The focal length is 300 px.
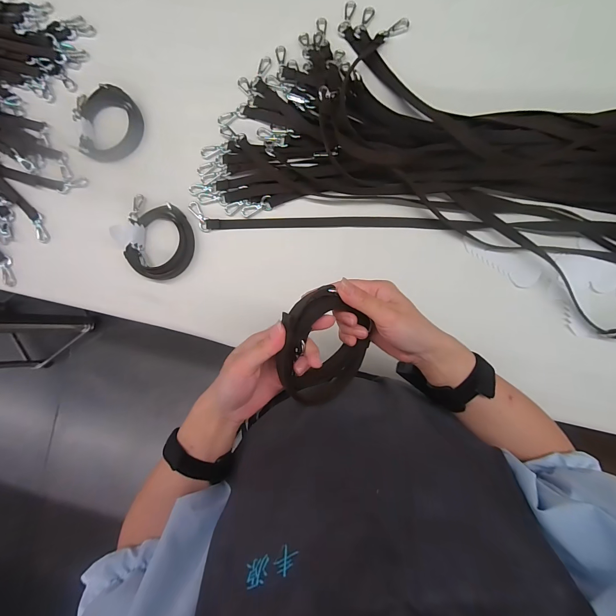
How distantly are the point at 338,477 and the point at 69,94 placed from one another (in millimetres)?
776

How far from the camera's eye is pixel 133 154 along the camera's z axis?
534 mm

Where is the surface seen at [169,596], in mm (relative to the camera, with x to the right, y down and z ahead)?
(-95, 198, 207)

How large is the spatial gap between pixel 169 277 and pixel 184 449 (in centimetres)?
30.1

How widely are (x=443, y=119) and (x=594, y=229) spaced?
0.287m

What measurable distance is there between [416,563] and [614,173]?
22.15 inches

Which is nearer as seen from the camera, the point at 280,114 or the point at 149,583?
the point at 149,583

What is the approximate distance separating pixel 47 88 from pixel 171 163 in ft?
0.977

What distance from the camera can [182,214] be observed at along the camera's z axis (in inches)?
19.90

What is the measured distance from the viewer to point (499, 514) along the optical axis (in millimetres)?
217

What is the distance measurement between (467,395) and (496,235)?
27.4 centimetres

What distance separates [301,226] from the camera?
51.2cm

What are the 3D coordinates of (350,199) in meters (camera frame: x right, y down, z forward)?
(0.068, -0.174, 0.482)

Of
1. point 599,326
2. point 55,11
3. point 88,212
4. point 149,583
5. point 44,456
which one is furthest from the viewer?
point 44,456

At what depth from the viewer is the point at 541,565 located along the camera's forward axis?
0.615ft

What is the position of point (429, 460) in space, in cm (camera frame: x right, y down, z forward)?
(10.4, 13.1, 25.9)

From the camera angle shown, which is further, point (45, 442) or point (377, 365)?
point (45, 442)

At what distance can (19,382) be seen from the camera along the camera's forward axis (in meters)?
1.503

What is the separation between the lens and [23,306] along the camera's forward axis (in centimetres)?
145.2

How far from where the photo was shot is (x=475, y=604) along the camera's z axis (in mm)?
170

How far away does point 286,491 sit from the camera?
25.1 cm

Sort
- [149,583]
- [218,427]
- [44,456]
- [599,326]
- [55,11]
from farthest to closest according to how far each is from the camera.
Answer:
1. [44,456]
2. [55,11]
3. [599,326]
4. [218,427]
5. [149,583]

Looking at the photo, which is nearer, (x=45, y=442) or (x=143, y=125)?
(x=143, y=125)
